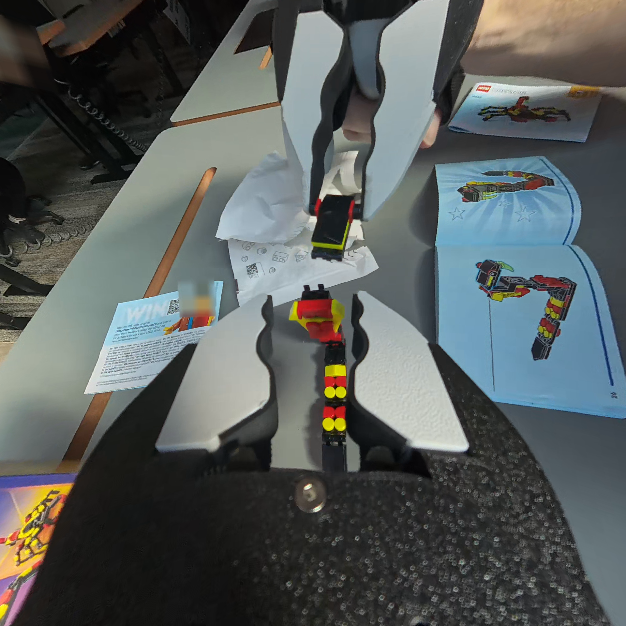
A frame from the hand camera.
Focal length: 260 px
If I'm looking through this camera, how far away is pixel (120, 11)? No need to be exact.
About 62 in
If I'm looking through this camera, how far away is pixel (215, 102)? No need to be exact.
About 20 in
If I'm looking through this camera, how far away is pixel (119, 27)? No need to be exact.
About 71 in
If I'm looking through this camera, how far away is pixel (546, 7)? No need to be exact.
About 7 in
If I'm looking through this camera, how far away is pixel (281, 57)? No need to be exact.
About 5 in
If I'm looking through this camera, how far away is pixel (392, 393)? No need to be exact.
About 3 in
